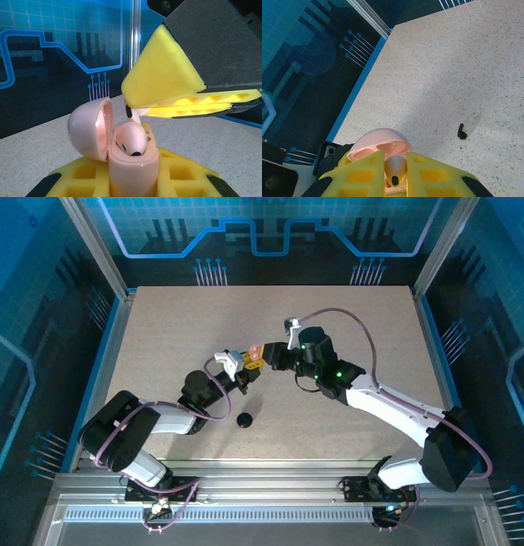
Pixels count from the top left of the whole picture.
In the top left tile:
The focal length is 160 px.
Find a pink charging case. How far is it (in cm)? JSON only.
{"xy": [133, 164], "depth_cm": 5.4}
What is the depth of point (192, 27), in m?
0.067
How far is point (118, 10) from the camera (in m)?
0.709
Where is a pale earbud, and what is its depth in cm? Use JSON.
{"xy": [133, 139], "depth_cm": 6.0}
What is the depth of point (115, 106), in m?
0.695
